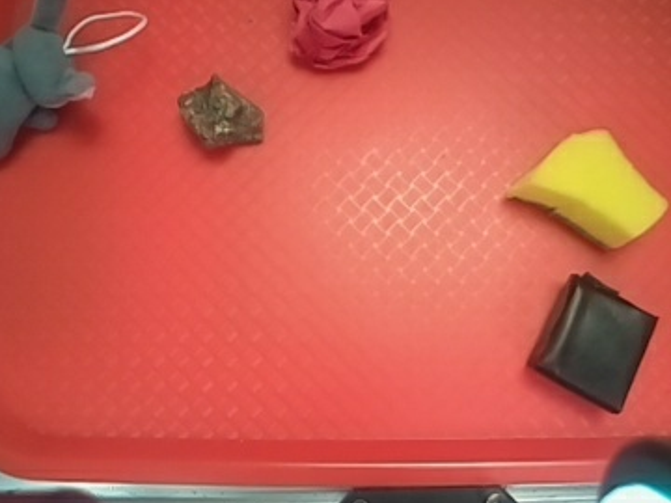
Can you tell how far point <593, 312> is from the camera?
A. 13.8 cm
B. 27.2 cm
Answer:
B
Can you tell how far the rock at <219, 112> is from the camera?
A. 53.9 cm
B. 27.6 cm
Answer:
B
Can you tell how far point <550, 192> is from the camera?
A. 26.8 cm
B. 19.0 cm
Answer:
A
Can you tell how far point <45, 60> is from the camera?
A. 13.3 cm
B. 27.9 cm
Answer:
B
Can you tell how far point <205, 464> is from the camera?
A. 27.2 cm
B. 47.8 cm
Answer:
A
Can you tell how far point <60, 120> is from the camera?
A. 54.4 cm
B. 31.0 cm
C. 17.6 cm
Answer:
B
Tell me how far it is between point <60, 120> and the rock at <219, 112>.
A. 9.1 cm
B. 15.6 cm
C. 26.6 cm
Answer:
A
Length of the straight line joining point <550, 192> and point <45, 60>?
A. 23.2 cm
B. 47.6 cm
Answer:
A
